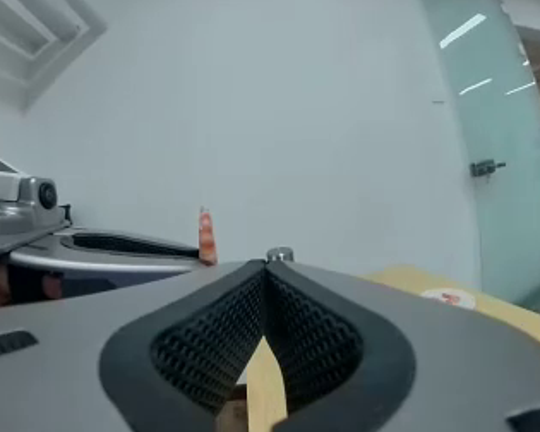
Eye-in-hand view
Query: Can you tell how far the plate at (455, 297) is from the camera? Measure in centimetres.
Result: ~60.1cm
Query: Find the distance between the point at (222, 86) and the camera. Measure in centimetres.
Result: ~107.2cm
Query: Tell me how far into the scene the point at (52, 52) sits, measured from the camera. Measure in centimetres.
Result: ~96.4cm
Query: I'm wondering how far the point at (511, 81) is from the plate at (455, 297). Measure in centimetres.
Result: ~156.9cm
